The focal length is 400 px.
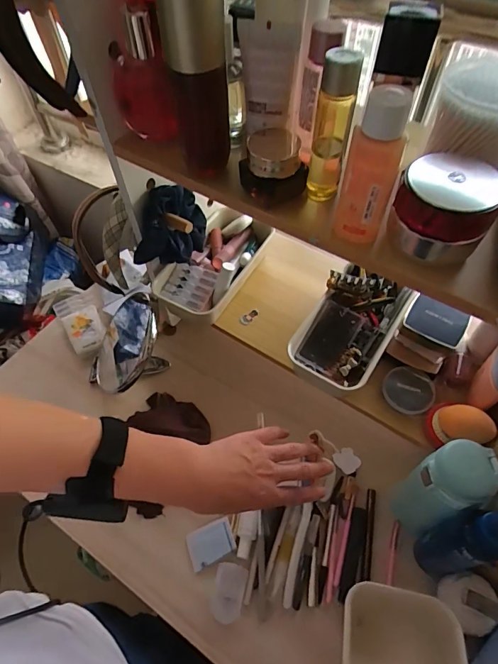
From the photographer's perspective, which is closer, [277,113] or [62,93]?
[277,113]

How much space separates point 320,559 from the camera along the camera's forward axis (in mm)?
473

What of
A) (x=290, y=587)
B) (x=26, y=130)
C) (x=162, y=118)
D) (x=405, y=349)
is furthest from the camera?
(x=26, y=130)

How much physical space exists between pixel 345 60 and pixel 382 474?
46.2 centimetres

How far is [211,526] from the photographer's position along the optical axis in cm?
49.5

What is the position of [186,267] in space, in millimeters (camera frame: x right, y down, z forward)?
(-88, -91, 557)

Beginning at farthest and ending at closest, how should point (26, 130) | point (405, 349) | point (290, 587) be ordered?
point (26, 130)
point (405, 349)
point (290, 587)

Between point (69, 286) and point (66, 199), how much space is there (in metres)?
0.262

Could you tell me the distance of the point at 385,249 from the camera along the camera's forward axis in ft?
1.009

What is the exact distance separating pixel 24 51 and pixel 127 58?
84 millimetres

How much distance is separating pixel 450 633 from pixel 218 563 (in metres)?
0.246

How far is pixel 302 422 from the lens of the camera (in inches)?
24.21

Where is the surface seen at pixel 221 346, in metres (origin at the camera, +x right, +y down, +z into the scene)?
(-0.044, 0.024, 0.644)

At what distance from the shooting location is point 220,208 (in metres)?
0.606

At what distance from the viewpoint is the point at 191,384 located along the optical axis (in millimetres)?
643

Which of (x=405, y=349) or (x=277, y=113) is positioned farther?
(x=405, y=349)

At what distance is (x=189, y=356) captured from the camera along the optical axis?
0.648 meters

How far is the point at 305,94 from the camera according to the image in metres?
0.334

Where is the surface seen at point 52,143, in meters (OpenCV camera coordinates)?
(-0.484, -0.463, 0.977)

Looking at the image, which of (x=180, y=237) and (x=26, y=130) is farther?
(x=26, y=130)

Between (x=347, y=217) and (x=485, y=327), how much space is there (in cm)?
29.6

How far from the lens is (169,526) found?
50.1 centimetres

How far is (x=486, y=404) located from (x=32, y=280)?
0.832 meters
